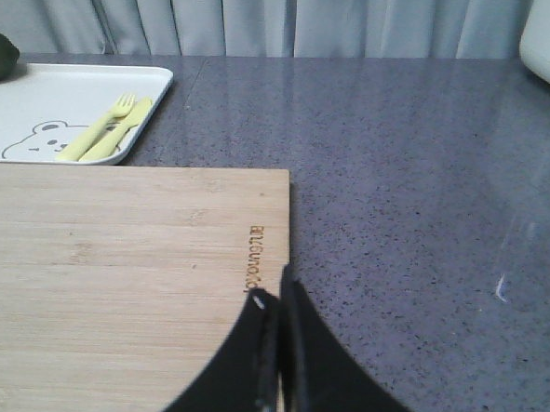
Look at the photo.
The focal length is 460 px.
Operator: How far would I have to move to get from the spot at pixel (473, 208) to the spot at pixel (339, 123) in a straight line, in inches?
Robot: 7.6 inches
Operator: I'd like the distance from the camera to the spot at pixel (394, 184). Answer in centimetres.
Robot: 42.4 centimetres
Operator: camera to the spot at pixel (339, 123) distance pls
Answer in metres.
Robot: 0.530 metres
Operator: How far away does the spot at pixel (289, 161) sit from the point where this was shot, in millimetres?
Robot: 457 millimetres
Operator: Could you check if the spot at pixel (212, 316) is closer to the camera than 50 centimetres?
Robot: yes
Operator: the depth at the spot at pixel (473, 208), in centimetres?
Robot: 39.3 centimetres
